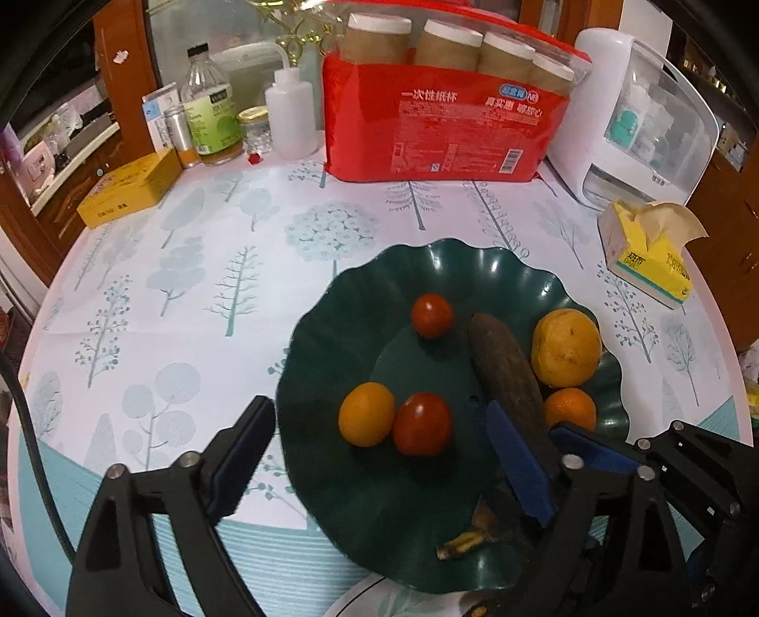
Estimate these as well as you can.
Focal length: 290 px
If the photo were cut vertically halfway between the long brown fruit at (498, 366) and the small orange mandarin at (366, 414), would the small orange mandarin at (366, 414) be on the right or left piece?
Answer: left
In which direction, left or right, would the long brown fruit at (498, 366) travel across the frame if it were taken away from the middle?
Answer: right
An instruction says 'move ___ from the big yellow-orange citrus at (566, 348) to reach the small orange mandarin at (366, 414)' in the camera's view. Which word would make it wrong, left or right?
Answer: right
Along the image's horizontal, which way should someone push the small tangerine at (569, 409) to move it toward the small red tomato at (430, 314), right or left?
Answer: left
